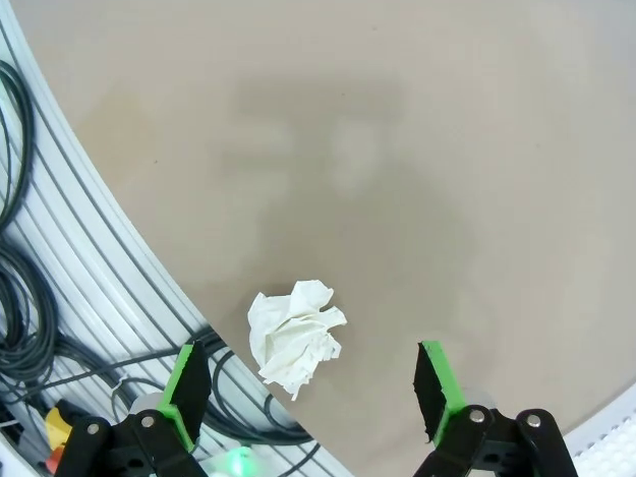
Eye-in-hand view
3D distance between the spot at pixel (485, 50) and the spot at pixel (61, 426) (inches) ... 23.2
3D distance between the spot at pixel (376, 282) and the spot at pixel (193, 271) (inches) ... 3.8
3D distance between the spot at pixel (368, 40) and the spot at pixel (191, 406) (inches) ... 6.6
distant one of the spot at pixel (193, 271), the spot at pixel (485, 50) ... spot at pixel (193, 271)
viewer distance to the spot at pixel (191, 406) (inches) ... 4.3
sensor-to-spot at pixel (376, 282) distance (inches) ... 7.4
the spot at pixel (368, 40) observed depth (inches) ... 6.1
